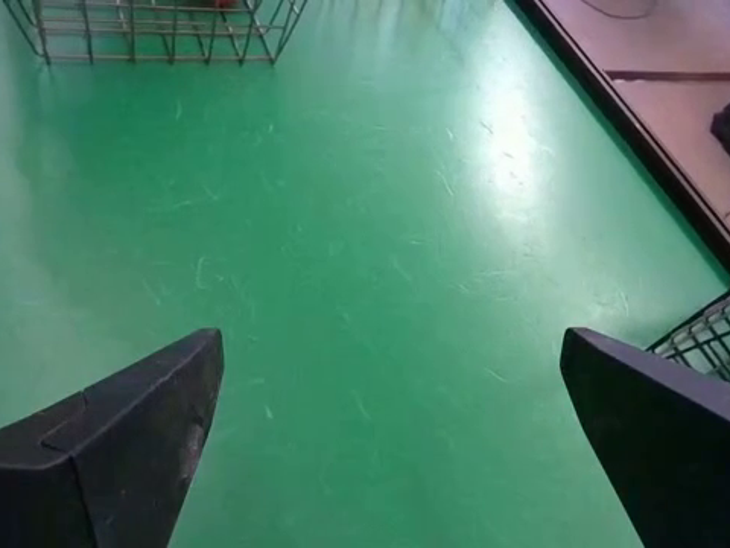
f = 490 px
From the camera, how far is pixel (222, 448)?
Options: 149.0 centimetres | 24.3 centimetres | 44.5 centimetres | 81.4 centimetres
24.3 centimetres
At what distance from the camera does pixel (618, 396) appear?
Options: 8.8 centimetres | 14.7 centimetres
8.8 centimetres
distance from pixel (222, 448) to pixel (615, 347)?
Options: 12.9 centimetres | 20.5 centimetres
20.5 centimetres
What's the camera depth reading for pixel (615, 347)?
Options: 9.3 centimetres | 4.6 centimetres
9.3 centimetres
Along the viewing direction, how far away is pixel (533, 318)?
Options: 129.4 centimetres | 66.7 centimetres | 34.3 centimetres
34.3 centimetres
Is the camera more than 3 centimetres away from pixel (139, 439)?
Options: Yes | No
Yes
